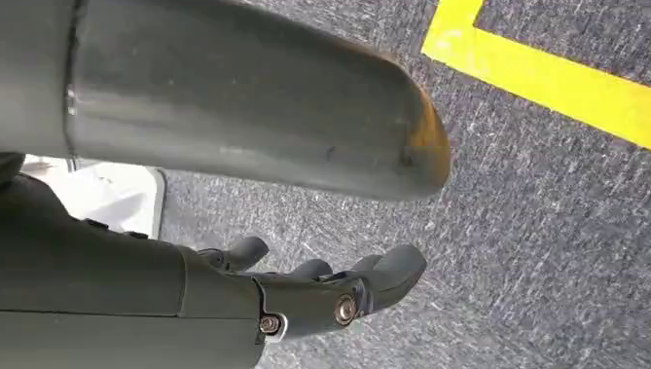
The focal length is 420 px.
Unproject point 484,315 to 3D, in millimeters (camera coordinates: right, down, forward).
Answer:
(218, 181, 588)

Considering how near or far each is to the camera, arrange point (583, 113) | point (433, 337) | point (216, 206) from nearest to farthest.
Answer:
point (583, 113) → point (433, 337) → point (216, 206)

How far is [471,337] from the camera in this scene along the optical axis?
1.989 feet

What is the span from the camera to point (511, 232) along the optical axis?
54.2 cm

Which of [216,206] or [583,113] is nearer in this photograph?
[583,113]

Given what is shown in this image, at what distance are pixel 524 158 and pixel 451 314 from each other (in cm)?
25.3

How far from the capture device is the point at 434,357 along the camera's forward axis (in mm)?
653

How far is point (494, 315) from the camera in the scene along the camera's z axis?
57.8 centimetres

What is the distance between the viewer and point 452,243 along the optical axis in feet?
1.964

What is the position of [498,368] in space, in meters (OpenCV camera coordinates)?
(0.239, 0.254, 0.589)

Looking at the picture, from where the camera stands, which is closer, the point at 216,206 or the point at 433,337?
the point at 433,337

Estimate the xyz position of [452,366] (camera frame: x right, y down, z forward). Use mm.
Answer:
(190, 272, 636)

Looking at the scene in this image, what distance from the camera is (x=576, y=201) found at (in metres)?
0.488

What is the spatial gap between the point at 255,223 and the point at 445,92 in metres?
0.484

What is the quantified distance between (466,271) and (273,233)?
39.4cm

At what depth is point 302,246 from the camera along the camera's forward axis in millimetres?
800

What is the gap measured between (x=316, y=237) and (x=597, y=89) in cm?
48.3

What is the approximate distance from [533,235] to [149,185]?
3.056 ft

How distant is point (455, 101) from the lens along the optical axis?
1.821 feet

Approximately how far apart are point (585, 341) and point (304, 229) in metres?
0.459

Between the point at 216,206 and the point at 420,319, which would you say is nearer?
the point at 420,319

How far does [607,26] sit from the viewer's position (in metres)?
0.438

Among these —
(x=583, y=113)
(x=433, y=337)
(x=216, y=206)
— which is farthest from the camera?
(x=216, y=206)
